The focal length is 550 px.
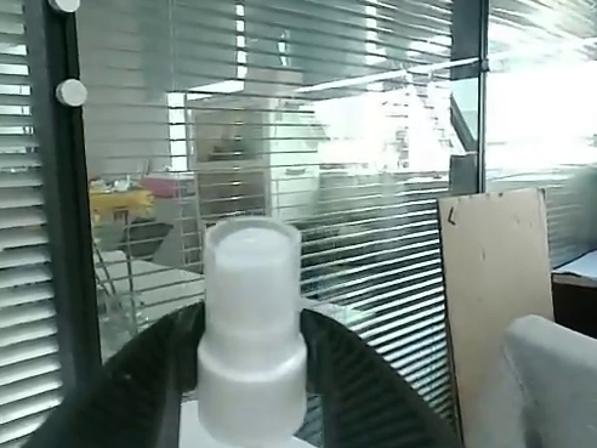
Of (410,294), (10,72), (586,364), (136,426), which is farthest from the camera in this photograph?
(410,294)

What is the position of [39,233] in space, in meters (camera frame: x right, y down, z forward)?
(-0.311, 0.012, 0.646)

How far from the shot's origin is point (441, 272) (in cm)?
119.4

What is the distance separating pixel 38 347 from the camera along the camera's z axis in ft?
2.159

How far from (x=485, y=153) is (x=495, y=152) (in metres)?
0.040

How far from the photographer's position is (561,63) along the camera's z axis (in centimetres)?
153.3

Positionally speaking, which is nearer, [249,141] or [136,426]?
[136,426]

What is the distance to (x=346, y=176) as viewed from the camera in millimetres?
1014

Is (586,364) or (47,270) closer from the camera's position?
(586,364)

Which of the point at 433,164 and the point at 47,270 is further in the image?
the point at 433,164

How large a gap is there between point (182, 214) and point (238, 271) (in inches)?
27.28

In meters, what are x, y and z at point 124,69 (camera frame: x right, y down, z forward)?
(-0.223, -0.197, 0.695)

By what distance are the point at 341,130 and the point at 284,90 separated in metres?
0.152

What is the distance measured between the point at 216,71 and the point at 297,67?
6.51 inches

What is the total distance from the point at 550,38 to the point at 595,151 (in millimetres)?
442

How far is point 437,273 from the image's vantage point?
1242 millimetres

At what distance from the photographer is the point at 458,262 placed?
47.40 inches

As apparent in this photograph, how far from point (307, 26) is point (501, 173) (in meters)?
0.708

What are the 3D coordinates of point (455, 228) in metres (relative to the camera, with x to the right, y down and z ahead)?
(0.335, 0.010, 1.184)

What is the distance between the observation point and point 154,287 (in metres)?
0.779

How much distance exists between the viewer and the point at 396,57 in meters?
1.076

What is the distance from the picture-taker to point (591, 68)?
5.450ft

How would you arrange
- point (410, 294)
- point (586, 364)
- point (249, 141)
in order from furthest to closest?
point (410, 294) > point (249, 141) > point (586, 364)
